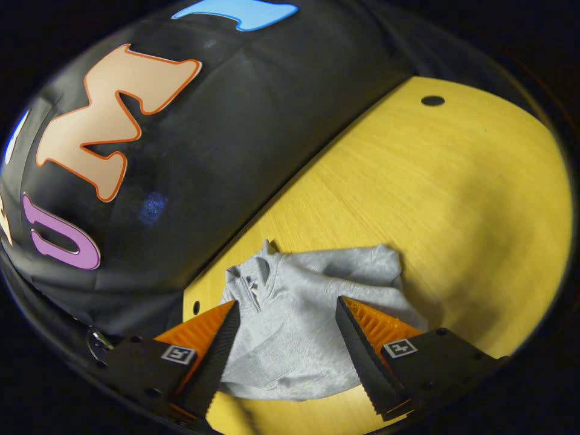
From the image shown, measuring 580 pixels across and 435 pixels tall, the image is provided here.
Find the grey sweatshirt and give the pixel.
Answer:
[296,321]

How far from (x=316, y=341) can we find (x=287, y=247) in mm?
200

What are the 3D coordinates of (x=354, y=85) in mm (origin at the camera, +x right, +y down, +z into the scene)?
(127, -292, 280)

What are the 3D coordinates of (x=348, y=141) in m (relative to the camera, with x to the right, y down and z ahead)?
(0.124, -0.182, 0.368)

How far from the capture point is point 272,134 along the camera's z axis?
0.322 m

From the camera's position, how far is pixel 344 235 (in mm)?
270

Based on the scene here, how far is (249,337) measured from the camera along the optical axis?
9.47 inches

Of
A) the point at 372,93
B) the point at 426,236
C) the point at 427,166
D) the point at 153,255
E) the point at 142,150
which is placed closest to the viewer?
the point at 426,236

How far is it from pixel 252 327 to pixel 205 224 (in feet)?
0.882

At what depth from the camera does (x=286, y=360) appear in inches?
6.86

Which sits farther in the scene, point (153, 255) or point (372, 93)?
point (153, 255)

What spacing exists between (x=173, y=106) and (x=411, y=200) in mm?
411

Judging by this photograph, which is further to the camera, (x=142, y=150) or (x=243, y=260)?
(x=243, y=260)

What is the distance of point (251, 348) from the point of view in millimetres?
223

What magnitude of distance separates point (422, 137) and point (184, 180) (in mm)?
437

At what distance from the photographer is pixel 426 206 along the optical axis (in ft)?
0.645

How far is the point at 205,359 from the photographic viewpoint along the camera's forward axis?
0.202 feet

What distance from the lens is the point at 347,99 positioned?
0.302 metres
